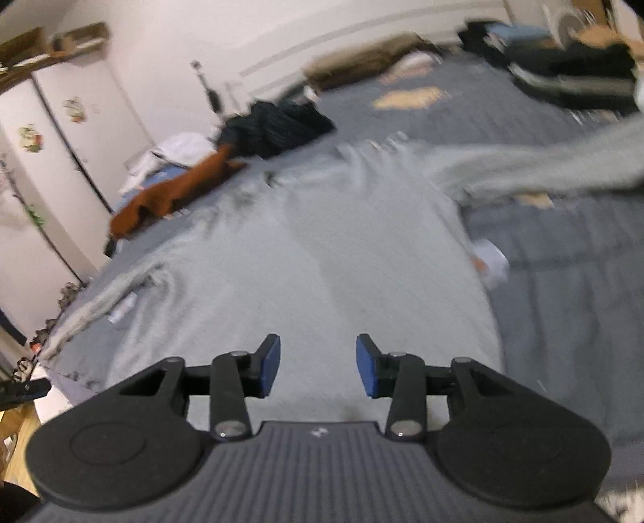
The depth of the point at (387, 336) is 22 cm.
From the look of it, the point at (125, 185) is 118 cm from the camera.
The distance from the camera to the point at (89, 124) is 160 cm.
The point at (441, 28) and the point at (96, 383) are 199 cm apart.
From the look of it, the point at (441, 28) is 115 cm from the camera.
Looking through the camera, the point at (491, 259) is about 24 cm away.
Measured in 3D, the distance from the point at (387, 336) to the point at (125, 185) is 145 cm.
